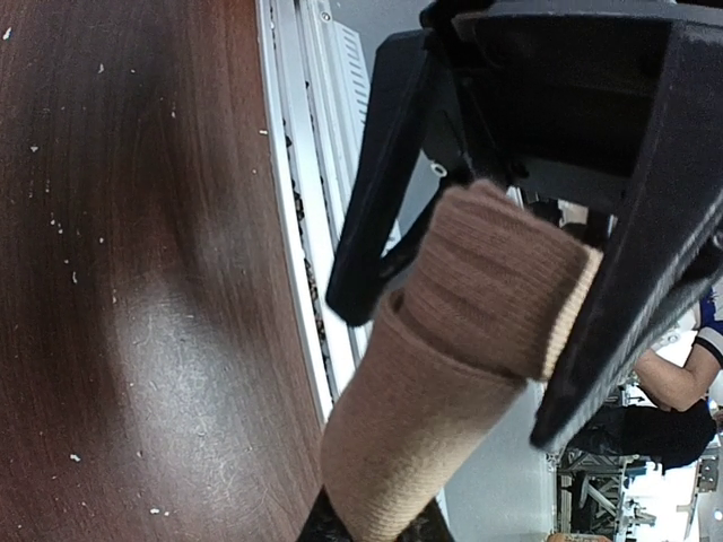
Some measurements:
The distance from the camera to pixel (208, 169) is two hundred ten millimetres.
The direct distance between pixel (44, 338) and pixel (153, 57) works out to one hundred seventy-four millimetres.
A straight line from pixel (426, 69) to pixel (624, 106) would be fifty millimetres long.
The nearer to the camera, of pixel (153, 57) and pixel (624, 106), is pixel (624, 106).
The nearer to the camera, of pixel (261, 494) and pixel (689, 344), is pixel (261, 494).
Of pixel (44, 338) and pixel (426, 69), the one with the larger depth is pixel (44, 338).
